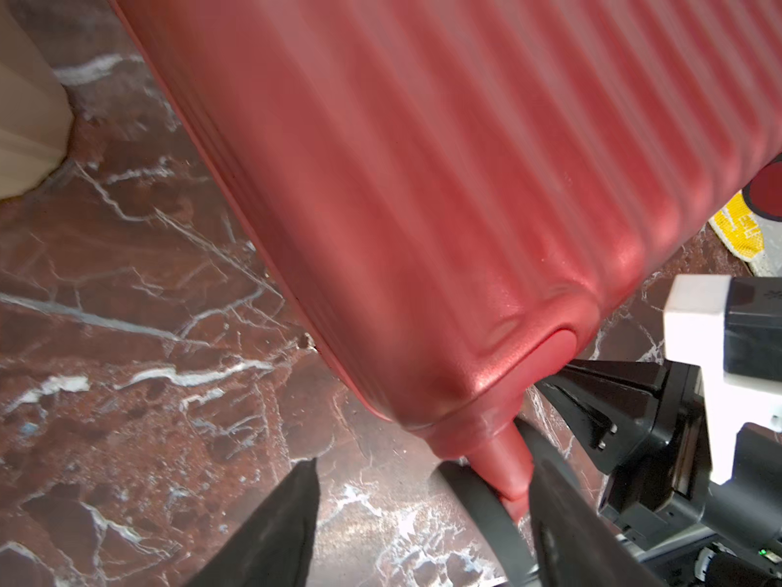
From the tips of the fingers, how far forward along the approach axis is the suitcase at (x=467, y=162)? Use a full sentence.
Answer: The forward offset of the suitcase at (x=467, y=162) from the gripper's fingertips along the approach axis is 7.4 centimetres.
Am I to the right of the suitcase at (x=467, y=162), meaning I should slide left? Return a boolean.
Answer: false
